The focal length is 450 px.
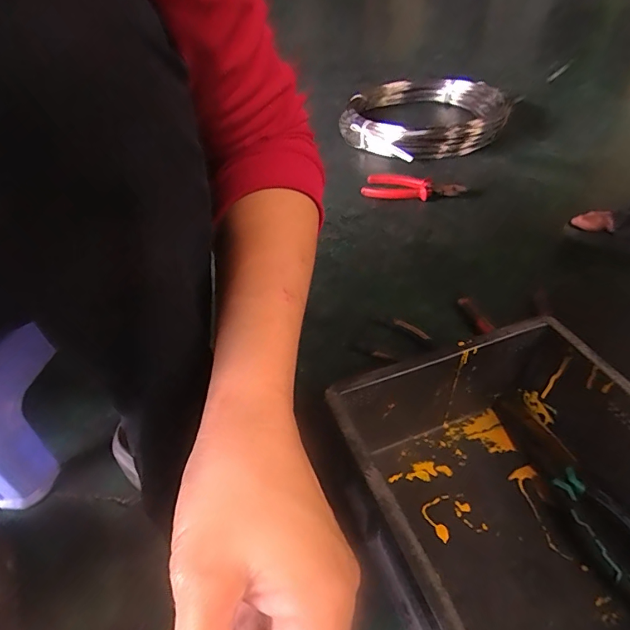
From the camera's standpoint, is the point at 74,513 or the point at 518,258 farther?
the point at 518,258

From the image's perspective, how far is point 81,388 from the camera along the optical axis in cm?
54.6

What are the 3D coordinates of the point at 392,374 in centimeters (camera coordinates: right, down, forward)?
(6.9, 5.3, 39.5)

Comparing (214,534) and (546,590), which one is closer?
(214,534)

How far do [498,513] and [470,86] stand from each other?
1030 mm

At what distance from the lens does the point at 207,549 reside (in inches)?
5.68

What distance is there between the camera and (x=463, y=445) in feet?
1.542

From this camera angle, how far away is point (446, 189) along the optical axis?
2.712 feet

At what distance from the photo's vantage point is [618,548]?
0.382 m

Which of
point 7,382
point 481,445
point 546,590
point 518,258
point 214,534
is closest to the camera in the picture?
point 214,534

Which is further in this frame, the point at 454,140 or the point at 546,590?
the point at 454,140

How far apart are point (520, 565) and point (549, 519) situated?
0.054 metres

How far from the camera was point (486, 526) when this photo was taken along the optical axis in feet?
1.345

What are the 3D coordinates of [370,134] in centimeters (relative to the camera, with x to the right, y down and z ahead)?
(12.0, -39.1, 96.3)

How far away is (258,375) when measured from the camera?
181 mm

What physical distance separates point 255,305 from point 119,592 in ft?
1.138

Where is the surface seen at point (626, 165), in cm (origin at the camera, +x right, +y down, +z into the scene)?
(59.4, -28.5, 84.8)

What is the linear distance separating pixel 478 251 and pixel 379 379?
44.3 cm

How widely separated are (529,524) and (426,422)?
0.128 metres

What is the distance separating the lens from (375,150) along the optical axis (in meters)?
0.985

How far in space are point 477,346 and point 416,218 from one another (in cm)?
43.7

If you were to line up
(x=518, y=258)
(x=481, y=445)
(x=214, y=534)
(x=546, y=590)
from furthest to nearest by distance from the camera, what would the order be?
(x=518, y=258), (x=481, y=445), (x=546, y=590), (x=214, y=534)

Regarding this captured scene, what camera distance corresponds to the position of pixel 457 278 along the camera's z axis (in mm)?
677
